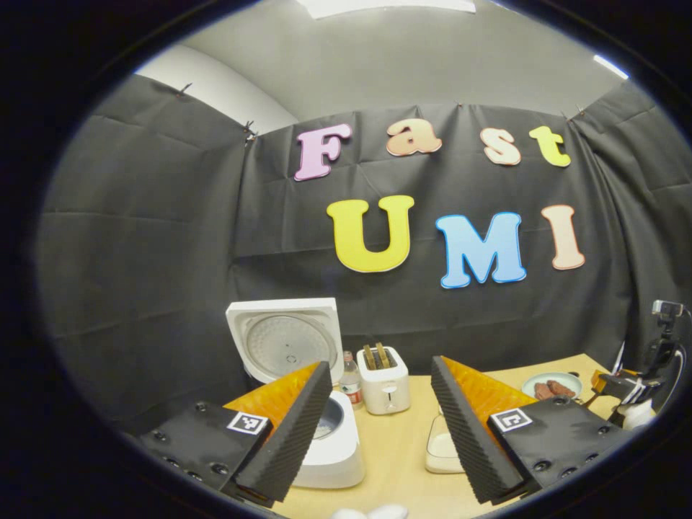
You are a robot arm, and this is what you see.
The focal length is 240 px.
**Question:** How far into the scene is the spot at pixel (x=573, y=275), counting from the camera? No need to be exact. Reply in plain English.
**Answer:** About 61 centimetres from the camera.

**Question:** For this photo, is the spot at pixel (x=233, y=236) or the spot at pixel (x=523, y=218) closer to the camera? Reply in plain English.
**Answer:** The closer one is the spot at pixel (x=523, y=218).

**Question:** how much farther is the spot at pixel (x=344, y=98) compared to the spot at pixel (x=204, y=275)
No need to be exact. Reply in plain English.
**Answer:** 130 centimetres farther.

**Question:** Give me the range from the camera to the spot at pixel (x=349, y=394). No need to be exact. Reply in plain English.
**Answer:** 58 centimetres or so.

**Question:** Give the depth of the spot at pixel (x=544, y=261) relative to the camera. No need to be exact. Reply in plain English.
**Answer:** Somewhere near 68 centimetres.

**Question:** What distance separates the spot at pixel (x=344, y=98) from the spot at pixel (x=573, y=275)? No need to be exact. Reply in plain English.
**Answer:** Close to 304 centimetres.

